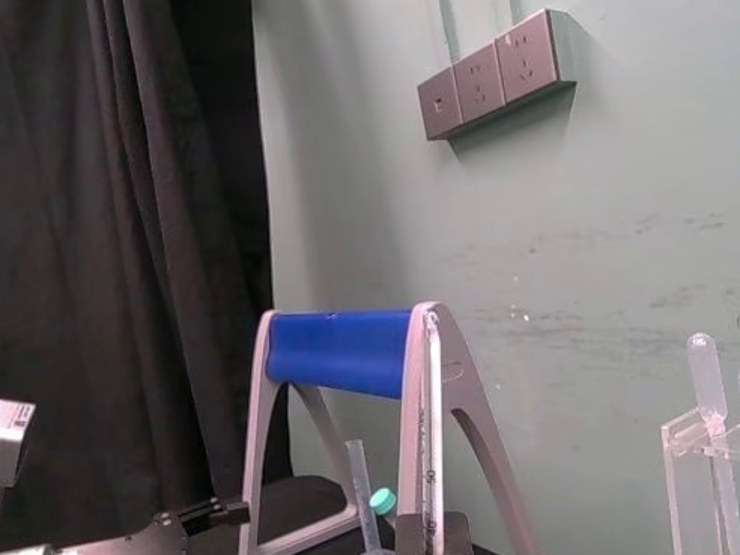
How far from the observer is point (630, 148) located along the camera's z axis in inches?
26.98

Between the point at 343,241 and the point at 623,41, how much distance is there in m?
0.712

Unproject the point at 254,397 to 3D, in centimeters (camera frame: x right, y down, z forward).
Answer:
(-12.6, 13.3, 65.2)

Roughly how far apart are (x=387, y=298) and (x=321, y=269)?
265mm

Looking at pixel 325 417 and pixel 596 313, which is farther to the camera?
pixel 596 313

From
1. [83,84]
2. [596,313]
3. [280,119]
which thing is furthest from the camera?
[280,119]

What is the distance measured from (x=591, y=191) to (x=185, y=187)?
25.97 inches

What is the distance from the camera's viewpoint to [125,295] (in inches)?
45.66

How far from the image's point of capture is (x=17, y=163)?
1185 mm

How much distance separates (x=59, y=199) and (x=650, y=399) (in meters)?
1.123

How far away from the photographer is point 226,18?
1.321 m

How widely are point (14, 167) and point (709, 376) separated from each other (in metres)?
1.258

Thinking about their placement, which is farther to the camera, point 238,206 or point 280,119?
point 280,119

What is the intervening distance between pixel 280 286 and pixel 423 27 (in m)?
0.813

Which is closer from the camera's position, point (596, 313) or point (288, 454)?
point (596, 313)

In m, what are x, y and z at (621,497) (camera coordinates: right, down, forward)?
(0.338, 0.294, 0.759)

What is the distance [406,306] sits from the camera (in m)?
1.112

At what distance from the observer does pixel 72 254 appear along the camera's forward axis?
1.202m

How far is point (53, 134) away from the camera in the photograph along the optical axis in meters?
1.212

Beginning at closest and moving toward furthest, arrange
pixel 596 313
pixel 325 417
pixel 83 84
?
pixel 325 417
pixel 596 313
pixel 83 84

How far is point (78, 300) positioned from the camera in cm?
119.6

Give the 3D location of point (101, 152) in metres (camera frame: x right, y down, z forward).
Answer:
(-0.529, -0.245, 1.205)

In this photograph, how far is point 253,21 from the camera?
4.737 feet
